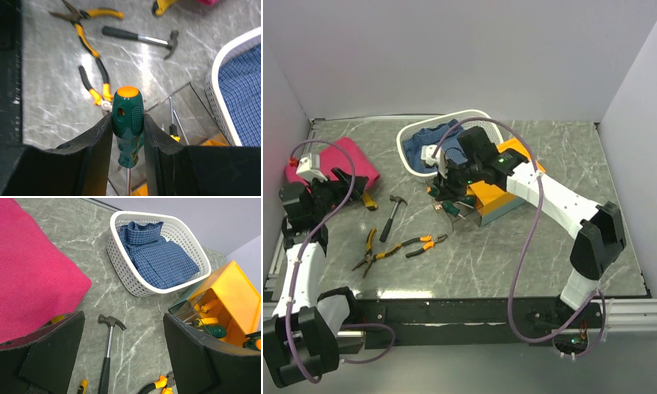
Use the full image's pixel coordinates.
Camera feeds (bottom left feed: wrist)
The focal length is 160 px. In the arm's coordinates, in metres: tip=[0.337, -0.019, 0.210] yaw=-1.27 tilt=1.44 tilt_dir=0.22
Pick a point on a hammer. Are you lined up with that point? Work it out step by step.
Hammer: at (107, 357)
Spot straight below the gripper: (74, 352)
Gap right in the picture ~ 0.061 m
Gap up in the picture ~ -0.004 m
Picture right, in the arm's axes = (cos(yaw), sin(yaw)) = (cos(-1.27), sin(-1.27)) = (0.296, -0.955)
Picture up, in the arm's axes = (-sin(yaw), cos(yaw)) = (0.955, 0.296)
Move = gap right * picture right + gap up * picture up = 0.061 * (0.296, -0.955) + (-0.004) * (0.955, 0.296) = (0.014, -0.059) m
Goal = tip + move = (0.337, -0.019) + (0.014, -0.059) = (0.351, -0.078) m
Length of the move = sqrt(0.014**2 + (-0.059)**2) = 0.061 m
Lined up (within 0.02 m)? 0.061 >= 0.02, so no
